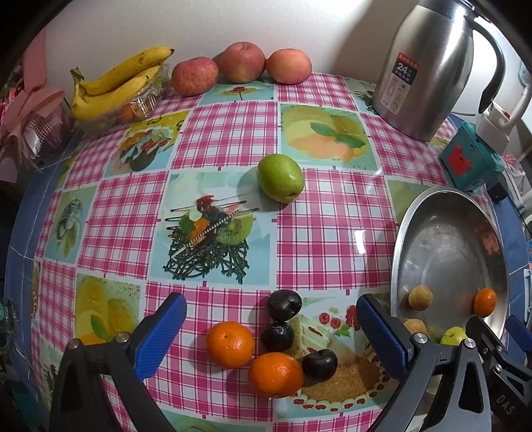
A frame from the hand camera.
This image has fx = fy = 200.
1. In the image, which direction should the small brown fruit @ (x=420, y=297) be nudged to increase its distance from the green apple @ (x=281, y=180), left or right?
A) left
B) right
B
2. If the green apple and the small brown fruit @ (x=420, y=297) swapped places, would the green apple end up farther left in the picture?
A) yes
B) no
B
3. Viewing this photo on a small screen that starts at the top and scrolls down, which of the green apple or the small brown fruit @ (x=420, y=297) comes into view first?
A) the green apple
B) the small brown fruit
A
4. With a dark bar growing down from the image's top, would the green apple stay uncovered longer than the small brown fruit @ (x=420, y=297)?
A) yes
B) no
B
